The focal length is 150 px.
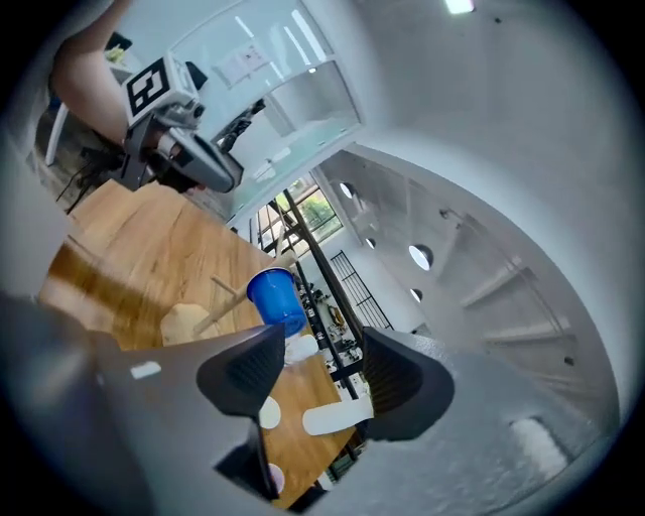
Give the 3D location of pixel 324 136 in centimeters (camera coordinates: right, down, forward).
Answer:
(1.6, -160.2, 179.1)

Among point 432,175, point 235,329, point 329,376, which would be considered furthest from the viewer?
point 432,175

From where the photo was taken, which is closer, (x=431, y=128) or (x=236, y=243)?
(x=236, y=243)

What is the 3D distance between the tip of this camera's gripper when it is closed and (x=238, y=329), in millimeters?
434

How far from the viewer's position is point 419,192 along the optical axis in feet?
10.433

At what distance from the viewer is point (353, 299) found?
6691mm

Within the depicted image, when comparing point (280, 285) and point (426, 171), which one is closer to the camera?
point (280, 285)

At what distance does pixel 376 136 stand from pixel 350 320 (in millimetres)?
2200

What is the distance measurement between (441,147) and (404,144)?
1.334 ft

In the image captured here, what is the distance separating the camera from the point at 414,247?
7.541 ft

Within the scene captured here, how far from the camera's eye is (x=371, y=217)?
4886 mm

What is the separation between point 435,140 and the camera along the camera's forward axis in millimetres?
1155

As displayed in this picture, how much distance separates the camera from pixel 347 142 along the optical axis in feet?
5.665

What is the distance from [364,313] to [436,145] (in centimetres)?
631.9

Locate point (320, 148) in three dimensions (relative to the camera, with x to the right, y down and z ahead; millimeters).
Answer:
(-24, -1321, 1702)

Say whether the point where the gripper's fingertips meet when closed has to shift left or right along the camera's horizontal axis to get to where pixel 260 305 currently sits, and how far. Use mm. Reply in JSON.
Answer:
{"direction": "left", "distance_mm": 68}

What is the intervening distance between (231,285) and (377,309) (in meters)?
6.544

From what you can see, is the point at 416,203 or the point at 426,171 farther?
the point at 416,203

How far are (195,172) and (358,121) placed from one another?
2.291m

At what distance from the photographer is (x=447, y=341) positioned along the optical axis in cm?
407.9

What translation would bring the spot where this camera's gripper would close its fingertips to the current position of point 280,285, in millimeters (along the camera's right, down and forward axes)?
(-47, -11, 81)

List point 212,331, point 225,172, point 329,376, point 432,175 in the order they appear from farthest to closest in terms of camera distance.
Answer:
point 432,175
point 329,376
point 212,331
point 225,172

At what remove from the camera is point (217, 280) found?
0.603 ft

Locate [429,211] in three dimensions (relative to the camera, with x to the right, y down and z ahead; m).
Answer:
(2.687, -1.049, 3.284)

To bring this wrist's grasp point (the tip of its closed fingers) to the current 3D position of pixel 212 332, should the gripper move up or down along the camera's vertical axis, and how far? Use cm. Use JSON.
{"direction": "down", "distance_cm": 15.1}

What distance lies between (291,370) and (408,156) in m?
1.809

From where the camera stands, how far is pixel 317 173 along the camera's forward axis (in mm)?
4614
